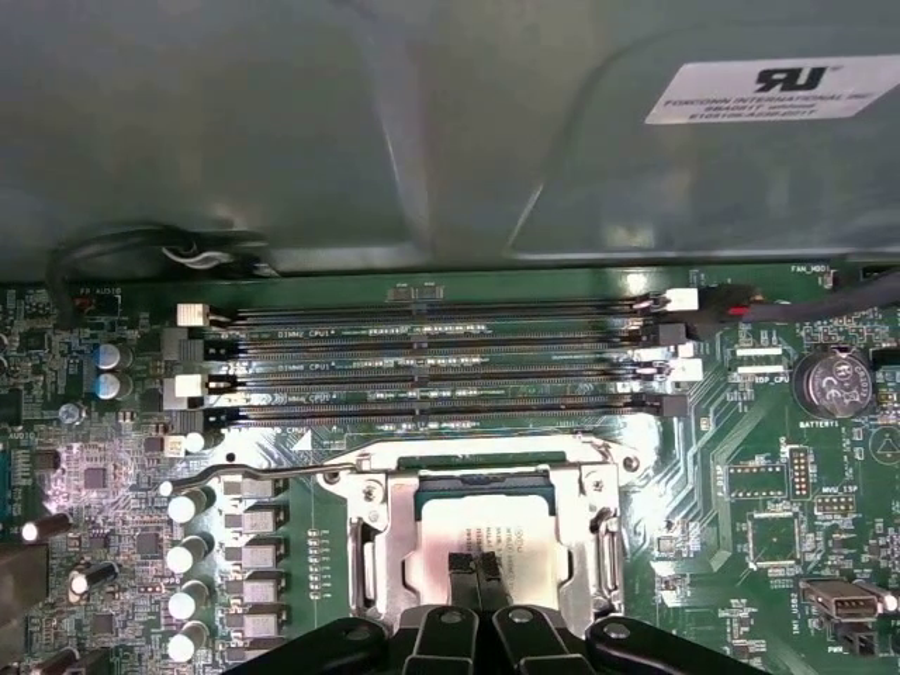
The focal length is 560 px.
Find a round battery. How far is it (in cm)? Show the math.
Pixel: (828, 381)
Edge pixels: (831, 346), (831, 418)
Apparent size = 418 − 346 = 72 px
Real size ≈ 2.2 cm
Distance = focal length × real size ÷ apparent size = 560 × 2.2 ÷ 72 = 17.1 cm
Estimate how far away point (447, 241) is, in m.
0.15
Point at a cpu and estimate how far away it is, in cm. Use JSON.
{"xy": [495, 528], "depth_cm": 16.6}
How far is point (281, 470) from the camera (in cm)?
17.1
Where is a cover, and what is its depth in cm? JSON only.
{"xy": [395, 543], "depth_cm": 16.6}
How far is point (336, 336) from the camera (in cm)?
17.5
